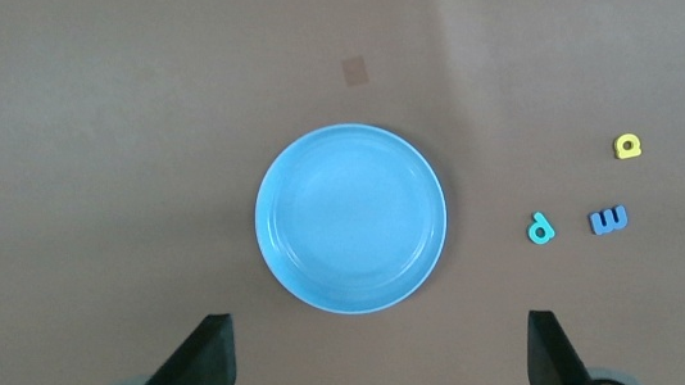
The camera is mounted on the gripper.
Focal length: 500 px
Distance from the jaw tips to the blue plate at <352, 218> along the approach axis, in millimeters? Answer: Approximately 362 millimeters
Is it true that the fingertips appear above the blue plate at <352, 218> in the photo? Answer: No
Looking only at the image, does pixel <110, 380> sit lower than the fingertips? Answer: Yes
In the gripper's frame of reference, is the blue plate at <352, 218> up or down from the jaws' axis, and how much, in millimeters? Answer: 60 millimeters down
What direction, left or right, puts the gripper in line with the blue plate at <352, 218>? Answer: Left
